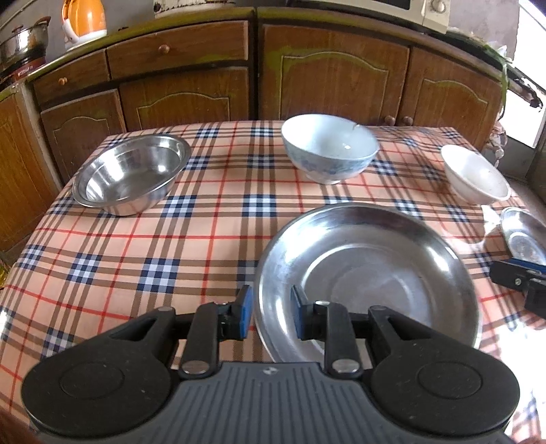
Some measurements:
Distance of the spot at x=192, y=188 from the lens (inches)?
The depth is 12.9 in.
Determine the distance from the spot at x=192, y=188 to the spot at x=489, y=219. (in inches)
The distance is about 18.8 in.
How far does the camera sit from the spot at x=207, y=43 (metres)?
Looks like 0.451 m.
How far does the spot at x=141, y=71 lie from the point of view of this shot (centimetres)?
I'd say 48.7 cm.
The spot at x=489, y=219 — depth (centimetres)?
Around 31.3 cm.
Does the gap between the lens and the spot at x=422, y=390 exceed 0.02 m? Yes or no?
yes
